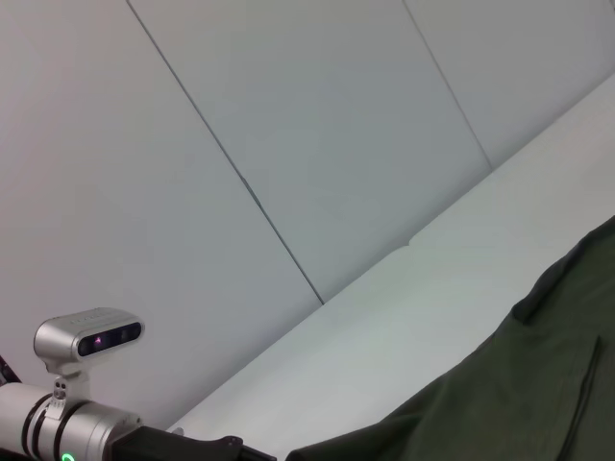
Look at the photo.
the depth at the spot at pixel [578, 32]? 106.5 cm
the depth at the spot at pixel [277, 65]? 88.5 cm
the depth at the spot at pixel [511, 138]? 103.7 cm
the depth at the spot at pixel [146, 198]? 82.9 cm
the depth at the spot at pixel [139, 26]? 81.5 cm
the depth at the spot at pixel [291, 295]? 91.0 cm
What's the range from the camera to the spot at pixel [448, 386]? 50.1 cm
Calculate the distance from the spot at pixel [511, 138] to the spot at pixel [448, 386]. 65.7 cm
